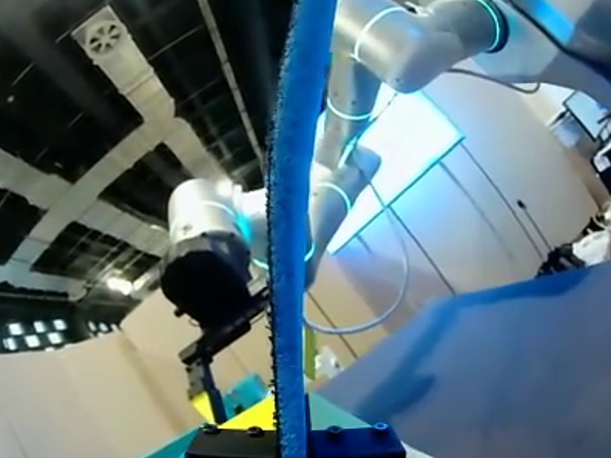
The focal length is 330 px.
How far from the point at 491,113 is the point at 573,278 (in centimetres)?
239.7

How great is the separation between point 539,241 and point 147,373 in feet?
10.96

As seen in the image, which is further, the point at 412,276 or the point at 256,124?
the point at 256,124

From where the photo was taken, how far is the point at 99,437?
159.1 cm

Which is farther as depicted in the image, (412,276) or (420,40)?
(412,276)

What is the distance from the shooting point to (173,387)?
7.422ft

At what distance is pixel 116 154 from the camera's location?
4478 millimetres

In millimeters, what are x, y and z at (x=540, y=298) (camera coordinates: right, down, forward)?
(371, 95, 407)

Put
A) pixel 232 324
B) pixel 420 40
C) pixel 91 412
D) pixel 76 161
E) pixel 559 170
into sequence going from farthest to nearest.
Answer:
pixel 76 161
pixel 559 170
pixel 91 412
pixel 420 40
pixel 232 324

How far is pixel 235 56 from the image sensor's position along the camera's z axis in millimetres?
4506

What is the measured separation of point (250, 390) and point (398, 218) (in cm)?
147.1

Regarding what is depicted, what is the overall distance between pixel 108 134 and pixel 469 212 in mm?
4771

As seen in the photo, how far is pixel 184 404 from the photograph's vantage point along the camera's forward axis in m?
2.22

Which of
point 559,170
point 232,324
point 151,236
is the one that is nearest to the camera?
point 232,324

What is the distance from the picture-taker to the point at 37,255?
443.5cm

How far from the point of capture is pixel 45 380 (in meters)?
1.55

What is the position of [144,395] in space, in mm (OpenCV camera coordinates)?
(-1325, 1326, 2175)

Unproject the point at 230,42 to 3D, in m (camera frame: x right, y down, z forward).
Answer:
(-1.085, -2.854, 4.267)

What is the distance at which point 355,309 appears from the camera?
208.2cm

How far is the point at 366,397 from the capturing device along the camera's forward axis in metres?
0.58

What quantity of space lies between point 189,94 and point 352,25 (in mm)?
4914

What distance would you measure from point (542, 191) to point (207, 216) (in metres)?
2.62

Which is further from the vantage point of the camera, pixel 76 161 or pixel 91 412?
pixel 76 161
